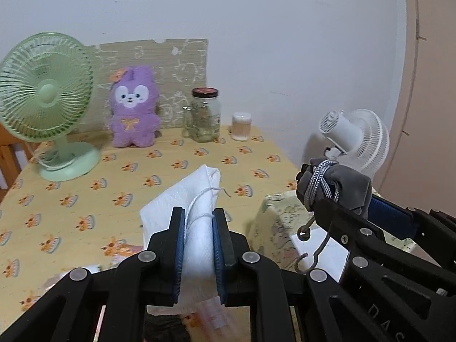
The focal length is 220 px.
Input: Suppose a half-photo thumbnail must include the green fan at [43, 83]. Which half, left or right, should it show?
Output: left
Input: Which side of the purple plush toy at [135, 122], left or right, should a spoon go if it must sit between the purple plush toy at [135, 122] and the green fan at [43, 83] in the picture?
Output: left
Input: If both were the same real size, which would look bigger in the photo: the green fan at [43, 83] or the purple plush toy at [135, 122]?
Output: the green fan
